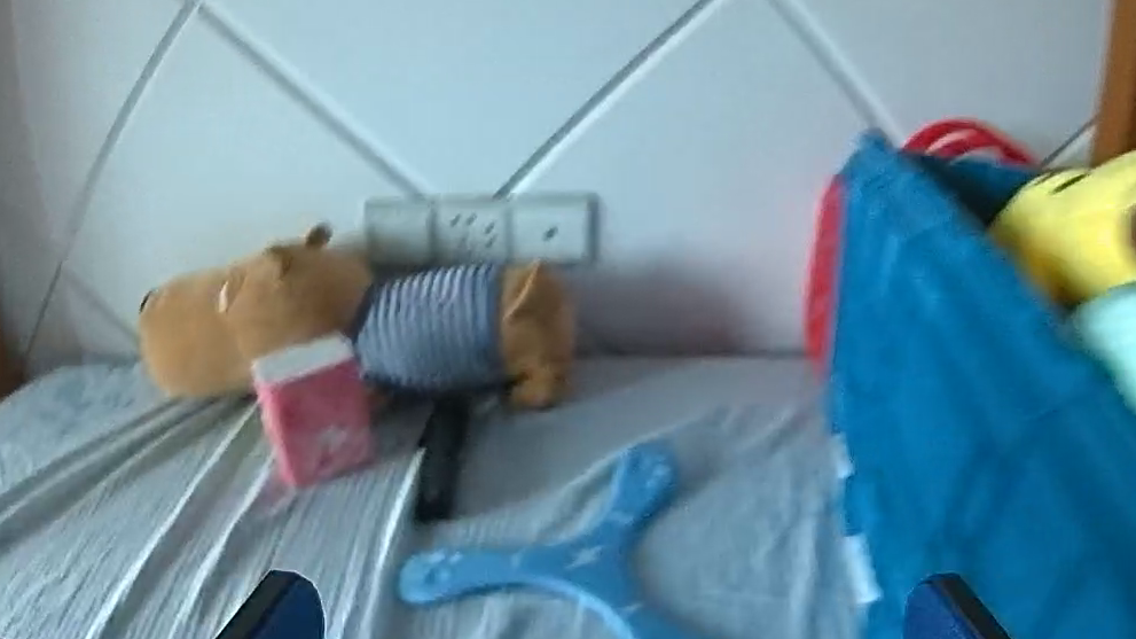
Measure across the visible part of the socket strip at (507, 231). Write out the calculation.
Real size ≈ 26.3 cm
Edges: (362, 233), (599, 230)
Size in pixels = √((599 − 362)² + (233 − 230)²) = 237 px
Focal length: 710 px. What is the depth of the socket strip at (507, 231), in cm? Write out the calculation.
Depth = focal length × real size ÷ size in pixels = 710 × 26.3 ÷ 237 = 78.8 cm
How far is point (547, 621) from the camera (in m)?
0.482
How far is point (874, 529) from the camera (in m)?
0.388
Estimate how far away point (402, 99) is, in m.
0.679
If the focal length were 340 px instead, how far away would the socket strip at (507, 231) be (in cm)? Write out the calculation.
Depth = focal length × real size ÷ size in pixels = 340 × 26.3 ÷ 237 = 37.7 cm
